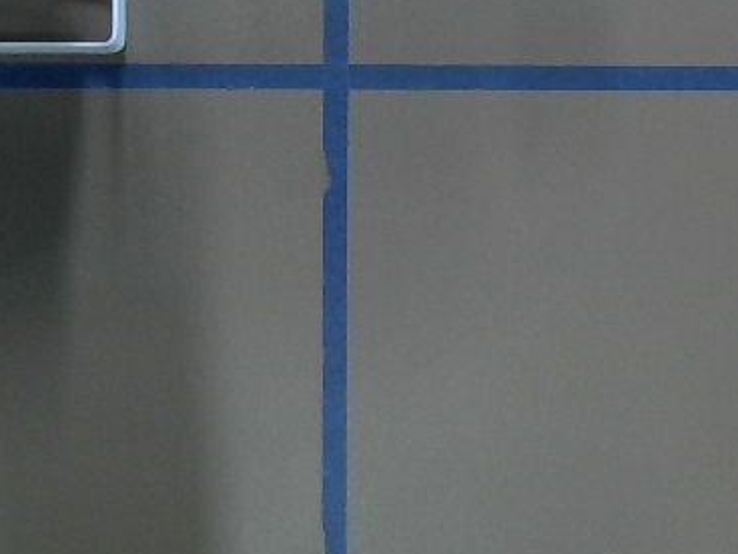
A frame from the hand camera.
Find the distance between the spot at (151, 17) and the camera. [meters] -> 0.360 m
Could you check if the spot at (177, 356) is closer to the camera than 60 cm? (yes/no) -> Yes
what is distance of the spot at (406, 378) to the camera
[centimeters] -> 37.5 cm
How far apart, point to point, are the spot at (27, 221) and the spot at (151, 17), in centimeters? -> 9.4 cm
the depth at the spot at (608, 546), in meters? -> 0.383 m
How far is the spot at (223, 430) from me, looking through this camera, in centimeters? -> 37.5 cm
